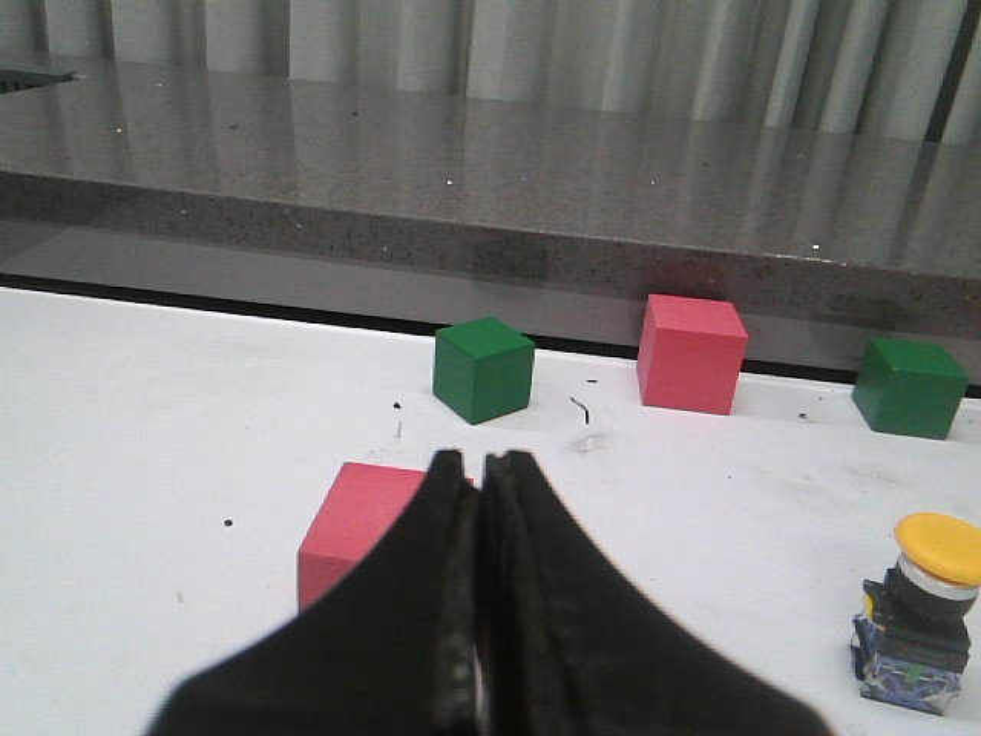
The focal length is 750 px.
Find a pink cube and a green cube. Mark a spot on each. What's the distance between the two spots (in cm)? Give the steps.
Pink cube: pixel (693, 338), depth ~ 49.6 cm
Green cube: pixel (485, 361), depth ~ 46.6 cm
Offset across the image ~ 13.8 cm
Depth offset = 49.6 - 46.6 = 3.0 cm
Total distance = sqrt(offset across the image**2 + depth offset**2) = sqrt(13.8**2 + 3.0**2) = 14.1 cm
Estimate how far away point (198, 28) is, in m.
1.19
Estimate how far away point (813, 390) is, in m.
0.56
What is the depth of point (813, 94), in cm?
111.6
